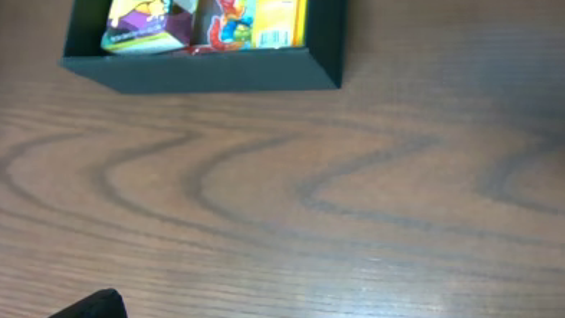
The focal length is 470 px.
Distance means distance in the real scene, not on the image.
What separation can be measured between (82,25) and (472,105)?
0.31m

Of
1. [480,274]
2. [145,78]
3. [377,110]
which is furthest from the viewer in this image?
[145,78]

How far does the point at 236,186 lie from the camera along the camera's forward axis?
38.6cm

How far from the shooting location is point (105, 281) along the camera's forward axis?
41.3 centimetres

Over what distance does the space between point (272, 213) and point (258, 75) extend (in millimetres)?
107

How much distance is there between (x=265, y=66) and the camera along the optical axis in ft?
1.13

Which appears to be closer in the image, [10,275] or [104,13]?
[104,13]

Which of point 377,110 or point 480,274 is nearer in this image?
point 480,274

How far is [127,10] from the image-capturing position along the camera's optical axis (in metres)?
0.39

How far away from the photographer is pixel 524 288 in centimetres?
29.3

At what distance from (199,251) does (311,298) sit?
0.10 meters

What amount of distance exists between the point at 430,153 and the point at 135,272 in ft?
0.85

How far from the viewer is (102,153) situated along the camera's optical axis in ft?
1.44

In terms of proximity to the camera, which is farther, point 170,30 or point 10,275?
point 10,275

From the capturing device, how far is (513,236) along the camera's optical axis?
30.1 cm

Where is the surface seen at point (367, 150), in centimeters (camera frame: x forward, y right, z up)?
(35.1, 6.5, 0.7)

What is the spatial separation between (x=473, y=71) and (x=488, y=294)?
0.16m

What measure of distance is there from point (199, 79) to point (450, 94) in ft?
0.65

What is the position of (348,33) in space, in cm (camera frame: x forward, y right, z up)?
(37.6, 5.5, 10.2)

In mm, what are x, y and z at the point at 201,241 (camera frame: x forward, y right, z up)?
(387, -63, -66)

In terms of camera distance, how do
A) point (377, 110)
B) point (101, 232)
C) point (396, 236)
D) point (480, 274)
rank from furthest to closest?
point (101, 232) → point (377, 110) → point (396, 236) → point (480, 274)

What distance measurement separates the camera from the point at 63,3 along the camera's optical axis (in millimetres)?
495

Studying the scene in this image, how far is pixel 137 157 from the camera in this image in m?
0.43
